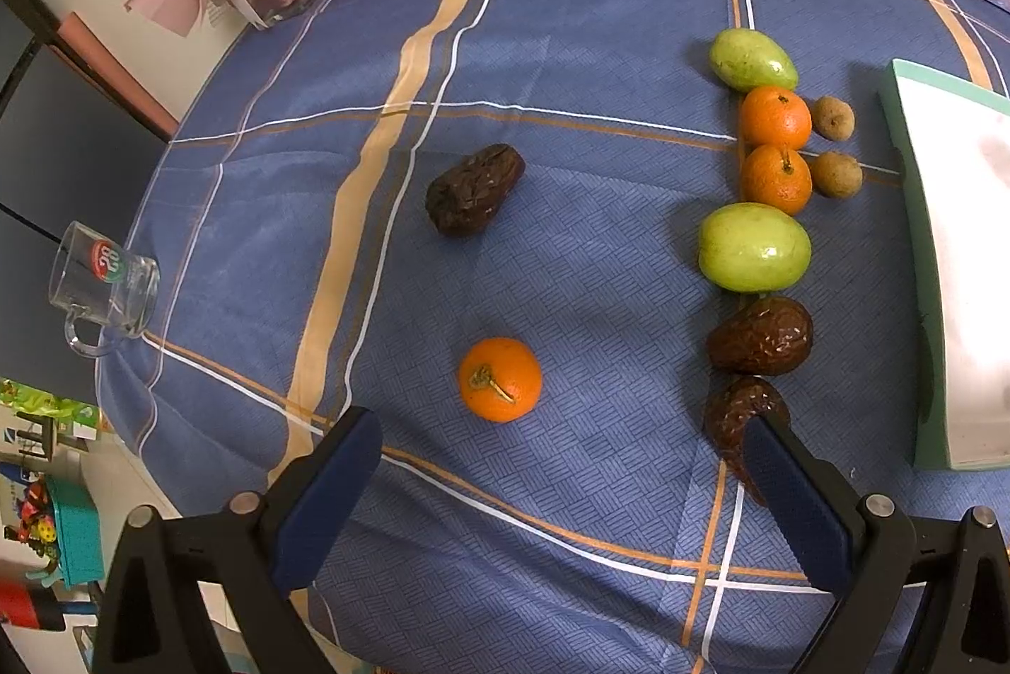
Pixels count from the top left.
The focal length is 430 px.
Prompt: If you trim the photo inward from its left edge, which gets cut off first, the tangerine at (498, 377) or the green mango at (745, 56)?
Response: the tangerine

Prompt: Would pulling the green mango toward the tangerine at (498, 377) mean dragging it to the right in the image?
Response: no

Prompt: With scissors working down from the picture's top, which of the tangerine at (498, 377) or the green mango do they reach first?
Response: the green mango

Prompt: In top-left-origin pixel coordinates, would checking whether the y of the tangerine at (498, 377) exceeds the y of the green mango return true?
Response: yes

